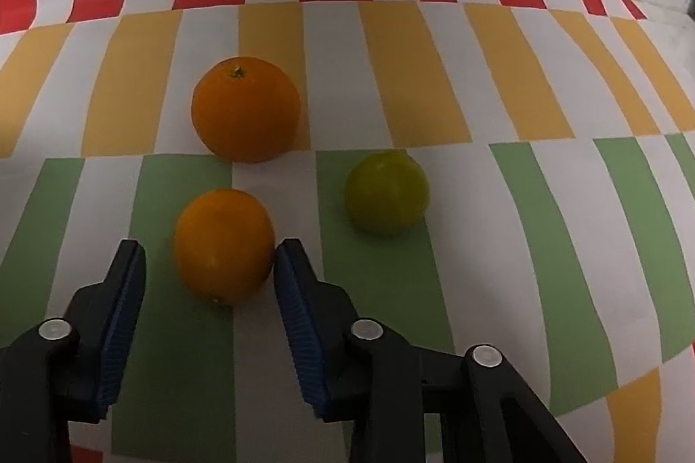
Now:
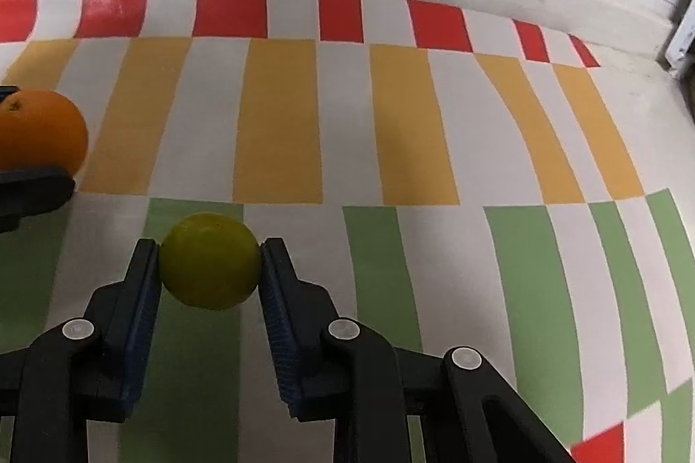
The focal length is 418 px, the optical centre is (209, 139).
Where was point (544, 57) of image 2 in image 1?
[602, 11]
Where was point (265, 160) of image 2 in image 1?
[402, 108]
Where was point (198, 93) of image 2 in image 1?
[319, 51]
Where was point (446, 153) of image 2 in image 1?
[547, 95]
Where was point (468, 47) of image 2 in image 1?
[539, 4]
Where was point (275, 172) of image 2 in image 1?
[415, 119]
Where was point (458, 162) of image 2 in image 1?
[558, 103]
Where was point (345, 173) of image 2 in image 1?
[473, 116]
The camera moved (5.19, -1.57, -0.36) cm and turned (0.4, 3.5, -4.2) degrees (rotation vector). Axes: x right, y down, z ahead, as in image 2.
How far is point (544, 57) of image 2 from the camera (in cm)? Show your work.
Same point in image 1: (602, 11)
Lens distortion: too large to triangulate
Depth ≈ 21.6 cm
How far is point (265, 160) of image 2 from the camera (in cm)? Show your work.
Same point in image 1: (402, 108)
Lens distortion: too large to triangulate
Depth ≈ 18.1 cm
